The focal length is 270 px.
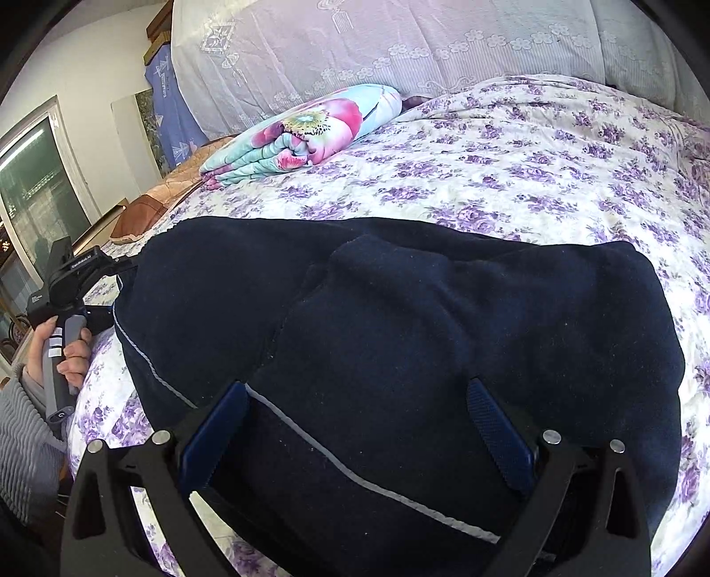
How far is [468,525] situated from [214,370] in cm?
15.4

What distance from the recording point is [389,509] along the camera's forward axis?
0.259ft

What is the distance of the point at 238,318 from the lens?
17.2 centimetres

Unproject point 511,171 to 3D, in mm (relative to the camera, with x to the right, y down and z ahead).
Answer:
(203, -173, 288)

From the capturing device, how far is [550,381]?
0.307ft

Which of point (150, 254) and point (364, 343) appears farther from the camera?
point (150, 254)

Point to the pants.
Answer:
(399, 310)

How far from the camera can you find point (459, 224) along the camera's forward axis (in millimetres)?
221

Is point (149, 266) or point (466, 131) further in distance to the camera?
point (466, 131)

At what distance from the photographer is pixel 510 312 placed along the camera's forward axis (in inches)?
4.61

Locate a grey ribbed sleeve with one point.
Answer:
[26, 444]

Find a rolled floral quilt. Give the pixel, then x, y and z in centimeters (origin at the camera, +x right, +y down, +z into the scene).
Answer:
(306, 132), at (-8.7, -29.5, 40.5)

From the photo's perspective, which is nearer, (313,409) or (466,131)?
(313,409)

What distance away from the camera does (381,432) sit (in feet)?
0.334

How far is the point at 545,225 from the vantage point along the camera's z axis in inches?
7.48

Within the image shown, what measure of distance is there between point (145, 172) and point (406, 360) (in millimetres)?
1900

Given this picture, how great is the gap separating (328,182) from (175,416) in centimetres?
36.0

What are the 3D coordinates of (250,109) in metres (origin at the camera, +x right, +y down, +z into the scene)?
(-0.404, -0.734, 0.792)

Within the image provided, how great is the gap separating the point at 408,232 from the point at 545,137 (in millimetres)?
447

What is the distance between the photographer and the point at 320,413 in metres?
0.112
